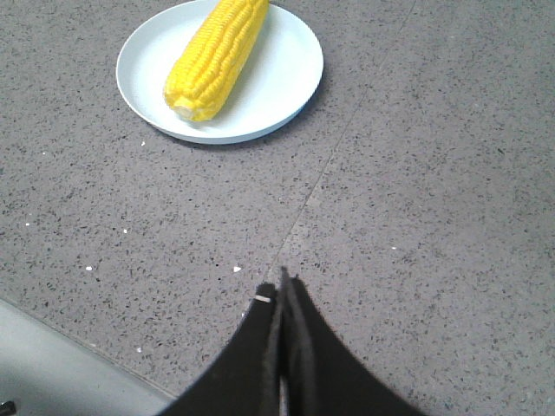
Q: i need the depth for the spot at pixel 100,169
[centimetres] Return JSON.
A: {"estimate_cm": 34.6}
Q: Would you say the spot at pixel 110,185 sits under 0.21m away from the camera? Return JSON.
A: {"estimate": false}
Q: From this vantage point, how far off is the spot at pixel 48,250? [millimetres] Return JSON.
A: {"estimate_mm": 308}
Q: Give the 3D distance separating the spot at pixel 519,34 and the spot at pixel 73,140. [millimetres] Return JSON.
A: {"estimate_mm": 440}
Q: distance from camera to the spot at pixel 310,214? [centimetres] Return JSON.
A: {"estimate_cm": 32.4}
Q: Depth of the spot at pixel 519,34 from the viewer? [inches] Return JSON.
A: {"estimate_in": 17.2}
